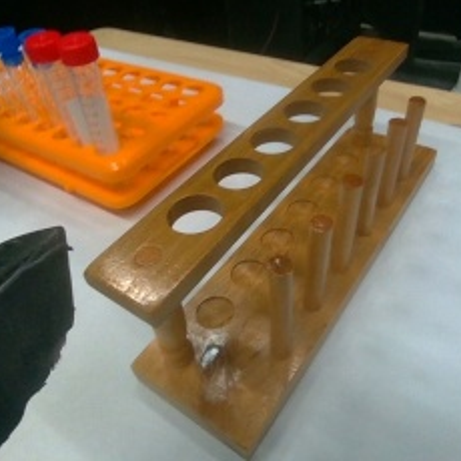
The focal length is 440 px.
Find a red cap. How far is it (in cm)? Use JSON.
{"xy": [77, 45], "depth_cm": 22.9}
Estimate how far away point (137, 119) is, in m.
0.31
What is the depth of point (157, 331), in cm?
17.7
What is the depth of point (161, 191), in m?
0.32
